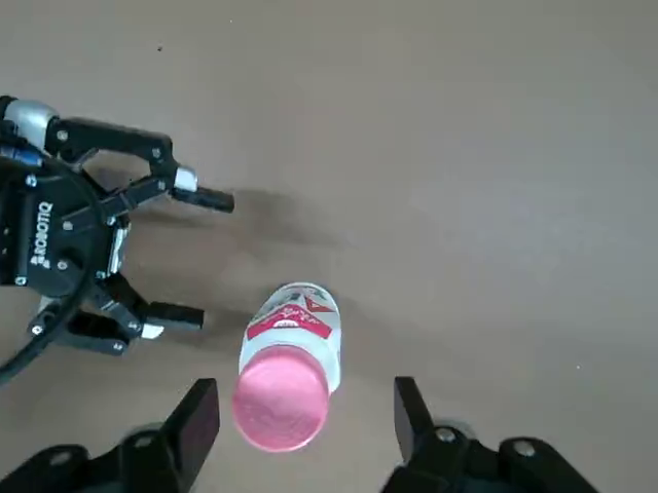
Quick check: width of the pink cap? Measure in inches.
1.4 inches
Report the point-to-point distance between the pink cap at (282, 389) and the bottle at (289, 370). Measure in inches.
0.3 inches
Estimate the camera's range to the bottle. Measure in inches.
5.9 inches
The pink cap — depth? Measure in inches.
5.8 inches
